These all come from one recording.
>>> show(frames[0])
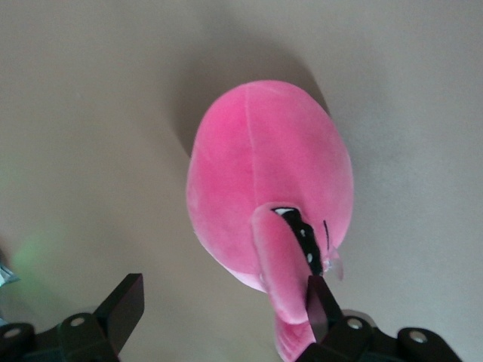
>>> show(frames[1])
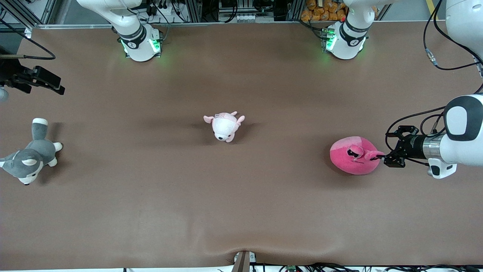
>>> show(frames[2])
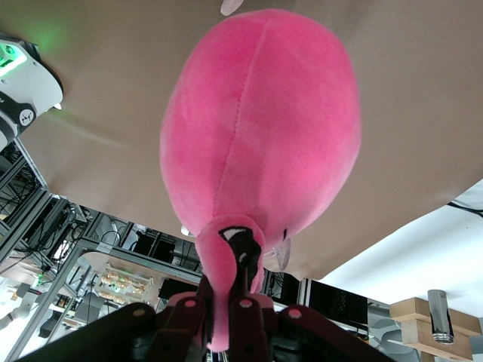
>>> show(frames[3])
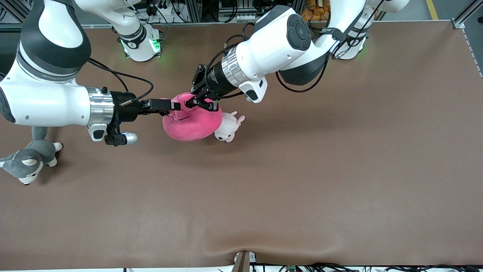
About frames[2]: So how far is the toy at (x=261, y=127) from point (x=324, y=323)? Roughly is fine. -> distance from the toy at (x=261, y=127) to point (x=324, y=323) is roughly 0.10 meters
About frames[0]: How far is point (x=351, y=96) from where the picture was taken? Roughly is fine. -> The camera sees point (x=351, y=96) at a depth of 0.27 meters.
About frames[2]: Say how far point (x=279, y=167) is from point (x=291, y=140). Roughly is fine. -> The actual distance between point (x=279, y=167) and point (x=291, y=140) is close to 0.02 meters.
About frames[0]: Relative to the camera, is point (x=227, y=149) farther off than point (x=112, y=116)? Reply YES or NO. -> NO.
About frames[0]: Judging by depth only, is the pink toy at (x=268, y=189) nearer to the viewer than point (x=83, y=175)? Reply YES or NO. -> YES.
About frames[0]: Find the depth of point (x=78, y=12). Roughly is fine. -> From where the picture was taken, point (x=78, y=12) is about 0.27 meters away.
